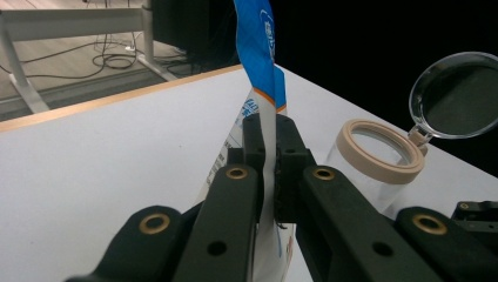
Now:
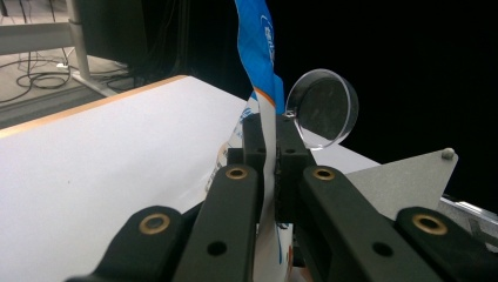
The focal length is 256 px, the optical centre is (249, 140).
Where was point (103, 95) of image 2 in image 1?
[164, 79]
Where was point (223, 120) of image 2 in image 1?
[308, 107]
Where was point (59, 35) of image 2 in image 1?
[131, 20]
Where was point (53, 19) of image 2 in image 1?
[128, 4]
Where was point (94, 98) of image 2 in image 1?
[156, 80]
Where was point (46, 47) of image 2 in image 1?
[120, 30]
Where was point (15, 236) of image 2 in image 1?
[145, 188]
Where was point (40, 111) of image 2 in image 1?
[110, 88]
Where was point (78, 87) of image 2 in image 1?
[142, 69]
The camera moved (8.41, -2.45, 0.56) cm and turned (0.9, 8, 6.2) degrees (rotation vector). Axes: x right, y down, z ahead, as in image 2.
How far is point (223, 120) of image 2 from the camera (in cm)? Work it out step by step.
Match in image 1: (308, 107)
Lens distortion: small
With the camera's turn undone = (308, 107) rotated by (-0.9, -8, -6.2) degrees = (268, 108)
Disparity in x = 268 - 223 = 45 px
Pixels from centre = 268 - 249 = 19 px
Depth = (focal length · move right - pixels from centre · move ahead) / disparity = (256 · 8.41 - 19 · 0.56) / 45 = (2152.96 - 10.64) / 45 = 2142.32 / 45 = 47.6 cm
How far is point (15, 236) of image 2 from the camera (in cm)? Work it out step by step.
Match in image 1: (145, 188)
Lens distortion: small
With the camera's turn undone = (145, 188) rotated by (-0.9, -8, -6.2) degrees = (107, 209)
Disparity in x = 107 - 15 = 92 px
Pixels from centre = 107 - 249 = -142 px
Depth = (focal length · move right - pixels from centre · move ahead) / disparity = (256 · 8.41 - (-142) · 0.56) / 92 = (2152.96 - (-79.52)) / 92 = 2232.48 / 92 = 24.3 cm
